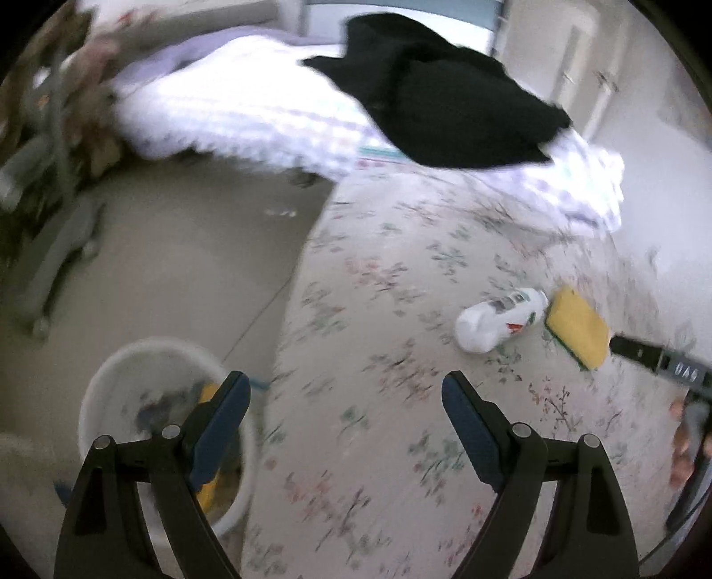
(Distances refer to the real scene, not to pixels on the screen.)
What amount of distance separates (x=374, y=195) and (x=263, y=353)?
370 millimetres

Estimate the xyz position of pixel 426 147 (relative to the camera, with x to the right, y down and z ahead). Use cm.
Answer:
(10.7, -20.7, 31.8)

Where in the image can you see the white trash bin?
(111, 383)

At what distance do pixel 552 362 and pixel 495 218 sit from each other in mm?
184

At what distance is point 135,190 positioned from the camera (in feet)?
2.567

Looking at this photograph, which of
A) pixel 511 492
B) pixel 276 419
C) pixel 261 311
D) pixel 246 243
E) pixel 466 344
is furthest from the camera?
pixel 246 243

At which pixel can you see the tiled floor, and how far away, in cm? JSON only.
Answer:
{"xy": [187, 267], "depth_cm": 61.0}

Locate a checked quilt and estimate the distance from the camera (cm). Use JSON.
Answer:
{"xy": [249, 116], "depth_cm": 43.2}

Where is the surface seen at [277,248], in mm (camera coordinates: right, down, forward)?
(-181, -132, 673)

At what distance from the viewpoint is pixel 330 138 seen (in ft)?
1.323

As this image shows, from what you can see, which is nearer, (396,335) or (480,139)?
(396,335)

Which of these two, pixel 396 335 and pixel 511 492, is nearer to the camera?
pixel 511 492

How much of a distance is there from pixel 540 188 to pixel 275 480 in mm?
420

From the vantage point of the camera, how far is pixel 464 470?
0.157 meters

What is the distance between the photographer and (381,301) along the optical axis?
23.3 centimetres

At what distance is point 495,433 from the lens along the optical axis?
2.66 inches

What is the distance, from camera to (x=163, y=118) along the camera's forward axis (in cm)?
52.4

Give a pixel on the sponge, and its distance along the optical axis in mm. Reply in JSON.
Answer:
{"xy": [576, 328], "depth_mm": 206}

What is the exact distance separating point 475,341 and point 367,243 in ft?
0.464

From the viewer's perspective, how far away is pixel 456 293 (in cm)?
24.4

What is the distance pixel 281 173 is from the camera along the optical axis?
80.3 cm

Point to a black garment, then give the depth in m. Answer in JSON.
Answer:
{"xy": [436, 89], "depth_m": 0.284}

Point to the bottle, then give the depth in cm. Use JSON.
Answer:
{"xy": [501, 319], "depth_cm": 19.6}
